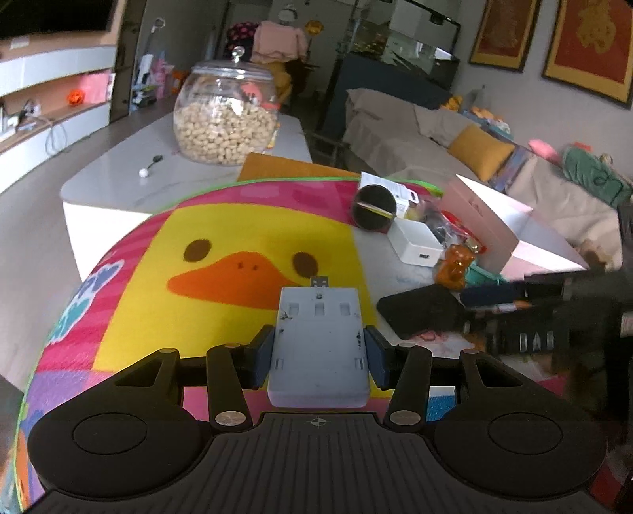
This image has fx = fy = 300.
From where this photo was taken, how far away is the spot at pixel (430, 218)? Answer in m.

0.329 m

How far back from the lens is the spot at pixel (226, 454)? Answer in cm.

4.8 cm

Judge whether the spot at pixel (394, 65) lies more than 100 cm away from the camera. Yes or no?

yes

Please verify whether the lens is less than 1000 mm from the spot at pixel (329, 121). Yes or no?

no

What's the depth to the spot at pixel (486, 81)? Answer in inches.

63.9 in

